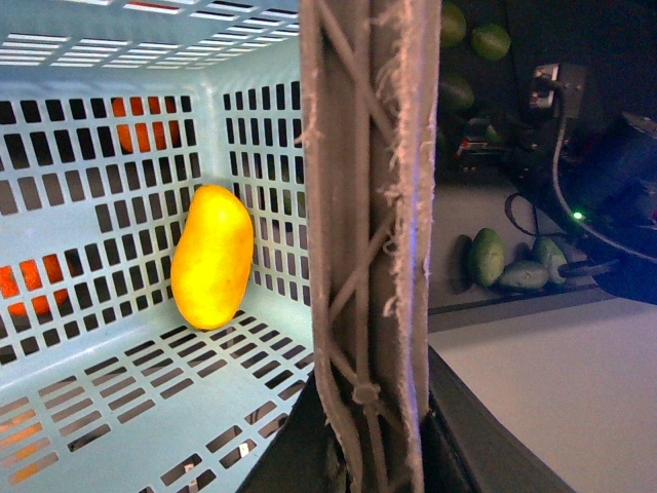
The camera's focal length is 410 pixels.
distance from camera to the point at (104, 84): 10.4 in
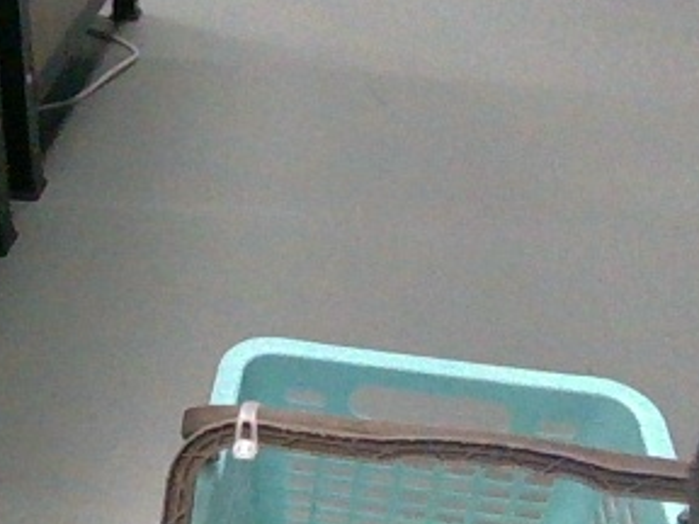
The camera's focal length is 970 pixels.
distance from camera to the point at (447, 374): 26.4 in
